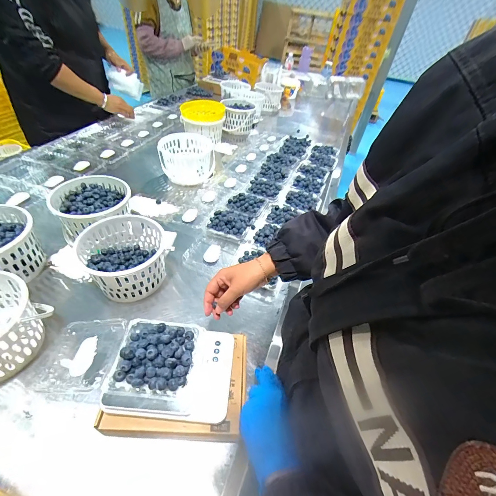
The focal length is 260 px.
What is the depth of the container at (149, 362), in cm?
41.1
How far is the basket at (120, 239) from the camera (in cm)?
58.2
